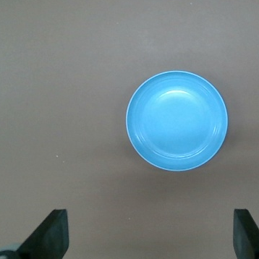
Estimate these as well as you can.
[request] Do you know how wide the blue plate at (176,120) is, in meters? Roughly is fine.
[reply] My estimate is 0.20 m.
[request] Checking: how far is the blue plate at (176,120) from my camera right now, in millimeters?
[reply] Its depth is about 565 mm.
